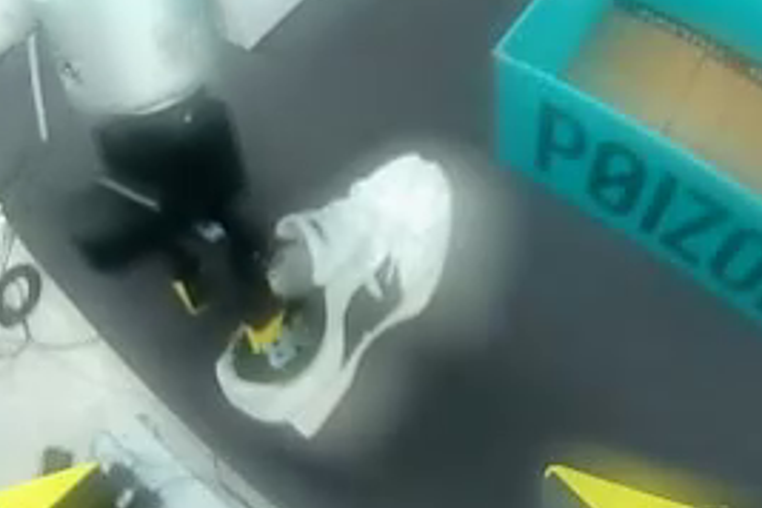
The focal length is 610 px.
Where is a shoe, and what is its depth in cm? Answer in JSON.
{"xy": [361, 263], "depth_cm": 49.2}
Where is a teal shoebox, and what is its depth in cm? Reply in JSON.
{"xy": [734, 72], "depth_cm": 56.3}
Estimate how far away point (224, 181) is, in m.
0.35
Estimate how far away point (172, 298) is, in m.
0.63
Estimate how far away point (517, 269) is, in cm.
55.1
